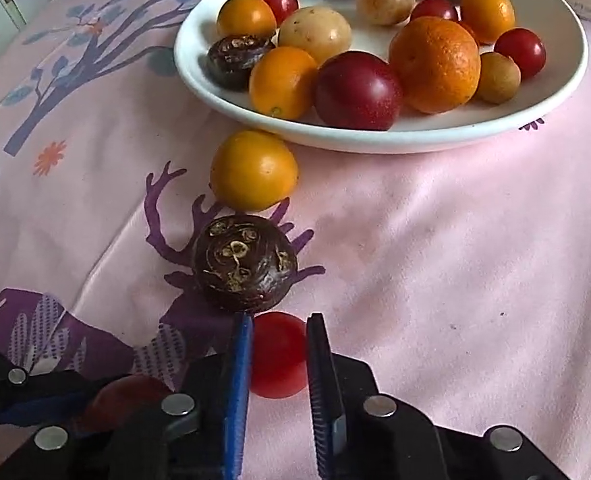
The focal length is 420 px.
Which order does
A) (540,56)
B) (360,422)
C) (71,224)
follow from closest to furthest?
1. (360,422)
2. (540,56)
3. (71,224)

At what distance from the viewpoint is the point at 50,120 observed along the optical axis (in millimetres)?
279

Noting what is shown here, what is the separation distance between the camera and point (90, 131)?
0.836 feet

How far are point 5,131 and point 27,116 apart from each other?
25mm

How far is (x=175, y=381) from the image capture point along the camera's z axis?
0.15 m

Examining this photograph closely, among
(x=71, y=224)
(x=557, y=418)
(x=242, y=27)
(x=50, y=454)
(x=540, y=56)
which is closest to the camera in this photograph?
(x=50, y=454)

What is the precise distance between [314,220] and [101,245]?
4.35 inches

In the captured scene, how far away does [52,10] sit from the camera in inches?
17.46

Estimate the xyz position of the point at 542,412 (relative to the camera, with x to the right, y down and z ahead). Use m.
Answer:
(0.089, 0.062, 0.121)

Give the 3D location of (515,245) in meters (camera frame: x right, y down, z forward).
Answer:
(0.093, 0.003, 0.159)

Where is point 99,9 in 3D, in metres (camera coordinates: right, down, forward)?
(-0.229, -0.269, 0.394)

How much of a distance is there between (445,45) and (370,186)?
0.07 meters

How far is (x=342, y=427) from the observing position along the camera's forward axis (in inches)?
3.10

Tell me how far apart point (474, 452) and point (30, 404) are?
0.461 feet

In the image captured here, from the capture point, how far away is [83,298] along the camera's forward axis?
0.18m

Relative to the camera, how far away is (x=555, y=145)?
0.18 m

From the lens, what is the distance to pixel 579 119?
18.6cm

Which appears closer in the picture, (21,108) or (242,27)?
(242,27)

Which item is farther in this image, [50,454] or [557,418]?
[557,418]

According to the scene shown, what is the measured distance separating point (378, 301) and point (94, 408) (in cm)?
11.4

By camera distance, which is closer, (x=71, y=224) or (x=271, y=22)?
(x=71, y=224)

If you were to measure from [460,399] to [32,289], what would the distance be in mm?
214

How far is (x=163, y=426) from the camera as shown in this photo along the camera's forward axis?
7.3cm
